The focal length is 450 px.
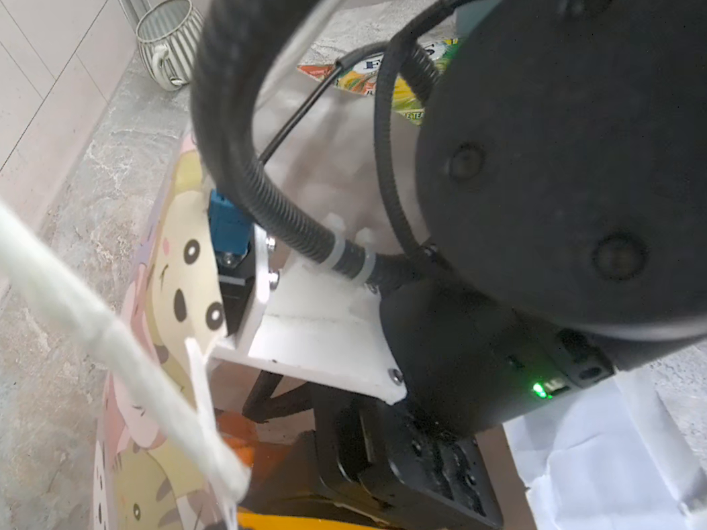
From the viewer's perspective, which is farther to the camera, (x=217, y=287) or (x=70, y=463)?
(x=70, y=463)

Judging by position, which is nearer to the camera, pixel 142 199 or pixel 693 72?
pixel 693 72

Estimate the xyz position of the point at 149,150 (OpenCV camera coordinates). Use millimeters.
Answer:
(-271, -143, 555)

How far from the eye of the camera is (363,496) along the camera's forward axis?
161 millimetres

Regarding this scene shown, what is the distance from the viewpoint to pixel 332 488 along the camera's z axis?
163 mm

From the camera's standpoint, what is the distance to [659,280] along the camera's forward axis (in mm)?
84

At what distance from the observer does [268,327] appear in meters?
0.131

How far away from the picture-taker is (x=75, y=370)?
394mm

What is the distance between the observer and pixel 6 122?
0.476 metres

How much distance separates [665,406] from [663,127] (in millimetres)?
323

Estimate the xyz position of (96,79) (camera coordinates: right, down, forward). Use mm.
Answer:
(-396, -272, 628)

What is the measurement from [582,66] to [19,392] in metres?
0.501

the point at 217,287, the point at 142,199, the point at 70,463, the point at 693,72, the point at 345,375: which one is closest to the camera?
the point at 693,72

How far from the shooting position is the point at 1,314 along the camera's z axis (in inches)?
17.27

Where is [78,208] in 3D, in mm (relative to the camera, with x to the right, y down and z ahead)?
(-356, -70, 516)

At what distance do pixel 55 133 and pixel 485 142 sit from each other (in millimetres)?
653

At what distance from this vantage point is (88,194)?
1.733ft

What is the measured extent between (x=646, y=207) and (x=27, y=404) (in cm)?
48.9

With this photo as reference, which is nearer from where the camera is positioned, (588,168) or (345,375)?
(588,168)

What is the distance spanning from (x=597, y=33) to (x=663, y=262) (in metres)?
0.034

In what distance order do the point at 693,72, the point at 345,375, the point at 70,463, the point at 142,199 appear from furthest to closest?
the point at 142,199
the point at 70,463
the point at 345,375
the point at 693,72

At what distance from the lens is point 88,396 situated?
0.379 m
